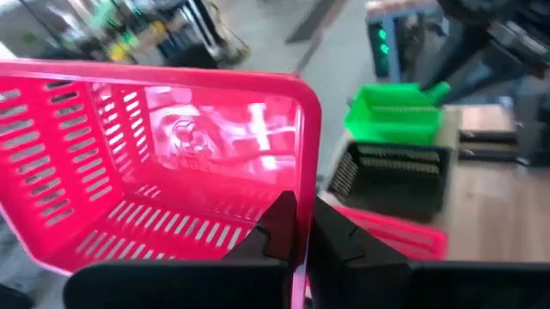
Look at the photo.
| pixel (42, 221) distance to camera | 16 cm |
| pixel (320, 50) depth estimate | 268 cm |
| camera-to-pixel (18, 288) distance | 186 cm |
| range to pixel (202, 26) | 354 cm |
